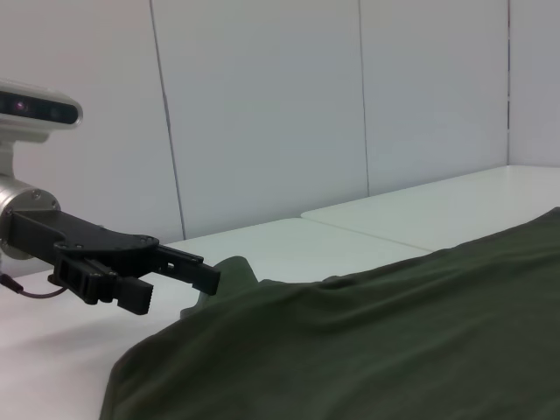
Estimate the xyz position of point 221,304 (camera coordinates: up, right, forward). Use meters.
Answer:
(-0.087, -0.059, 0.492)

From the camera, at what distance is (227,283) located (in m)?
0.596

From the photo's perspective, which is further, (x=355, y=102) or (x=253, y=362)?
(x=355, y=102)

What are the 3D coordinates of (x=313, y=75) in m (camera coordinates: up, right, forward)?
(0.234, 0.050, 0.919)

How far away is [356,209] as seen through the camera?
931mm

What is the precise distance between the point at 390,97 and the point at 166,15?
44.5cm

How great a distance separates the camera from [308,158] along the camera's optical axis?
3.100 ft

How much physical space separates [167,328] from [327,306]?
14.4 centimetres

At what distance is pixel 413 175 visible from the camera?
3.548 feet

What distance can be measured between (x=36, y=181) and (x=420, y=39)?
721mm

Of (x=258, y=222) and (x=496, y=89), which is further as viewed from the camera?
(x=496, y=89)

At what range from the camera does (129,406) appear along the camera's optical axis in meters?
0.369

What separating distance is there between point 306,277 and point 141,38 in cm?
43.2

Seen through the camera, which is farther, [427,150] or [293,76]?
[427,150]

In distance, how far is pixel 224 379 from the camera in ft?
1.299

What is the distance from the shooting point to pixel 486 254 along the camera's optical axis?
63.0cm

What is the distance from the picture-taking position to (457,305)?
1.610 feet
